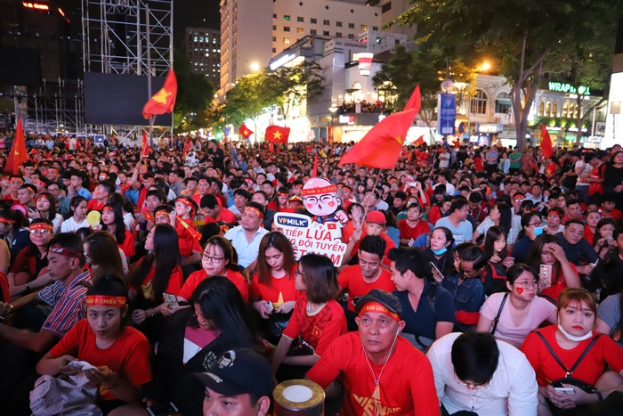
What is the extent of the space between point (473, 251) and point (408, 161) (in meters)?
18.1

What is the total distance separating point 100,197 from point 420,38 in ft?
40.2

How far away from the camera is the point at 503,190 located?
12.1 m

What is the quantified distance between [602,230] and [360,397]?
4941 millimetres

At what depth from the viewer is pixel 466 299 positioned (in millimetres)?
4449

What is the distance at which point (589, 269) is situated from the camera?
5.45 m

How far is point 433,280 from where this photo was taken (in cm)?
443

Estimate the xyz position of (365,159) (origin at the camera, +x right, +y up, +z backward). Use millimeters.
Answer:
(685, 623, -5758)

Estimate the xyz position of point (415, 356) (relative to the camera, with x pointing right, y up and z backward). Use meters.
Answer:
(0.65, -0.94, -2.85)

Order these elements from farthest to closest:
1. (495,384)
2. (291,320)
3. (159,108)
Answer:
(159,108) > (291,320) > (495,384)

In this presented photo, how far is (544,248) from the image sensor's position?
498 cm

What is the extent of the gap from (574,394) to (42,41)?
4862 cm

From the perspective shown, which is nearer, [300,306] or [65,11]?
[300,306]

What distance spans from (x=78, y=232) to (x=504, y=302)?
4740 mm

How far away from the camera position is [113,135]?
32.4m

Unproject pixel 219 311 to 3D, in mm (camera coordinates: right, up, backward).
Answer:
(-634, -711, -3115)

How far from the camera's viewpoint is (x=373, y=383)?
2932 mm

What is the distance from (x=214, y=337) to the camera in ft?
10.5

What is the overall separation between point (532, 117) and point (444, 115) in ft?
117

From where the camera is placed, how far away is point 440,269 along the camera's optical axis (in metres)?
5.49

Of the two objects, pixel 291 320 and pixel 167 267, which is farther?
pixel 167 267

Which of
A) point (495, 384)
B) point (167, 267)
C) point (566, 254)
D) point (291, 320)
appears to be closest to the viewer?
point (495, 384)

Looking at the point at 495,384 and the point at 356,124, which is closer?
the point at 495,384
